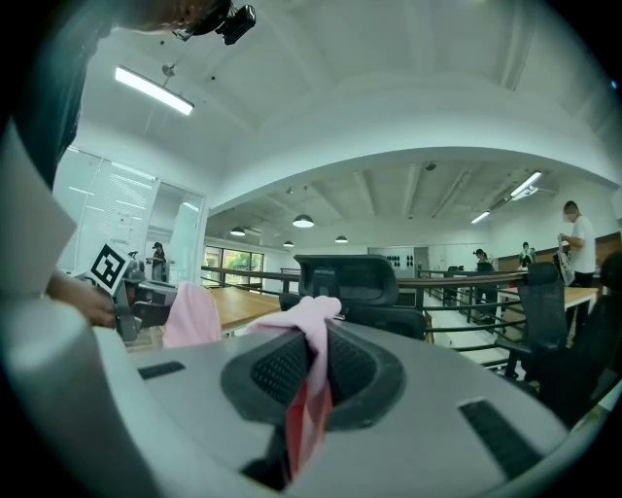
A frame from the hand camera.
the spot at pixel x=435, y=182 vs the spot at pixel x=200, y=210 nearer: spot at pixel x=200, y=210
farther object (the spot at pixel x=214, y=157 | the spot at pixel x=436, y=204): spot at pixel x=436, y=204
the spot at pixel x=213, y=145 depth from viewpoint (meters): 2.48
dist the spot at pixel x=241, y=146 to the spot at pixel x=436, y=204 (meters): 6.43
spatial distance the spot at pixel x=435, y=182 to the spot at pixel x=200, y=210 (meters): 5.99
the spot at pixel x=195, y=155 depth from viewpoint (meters): 2.23
direct distance the spot at pixel x=213, y=145–the spot at pixel x=195, y=155 (meters): 0.48
the spot at pixel x=241, y=146 depth from viewpoint (meters): 2.52
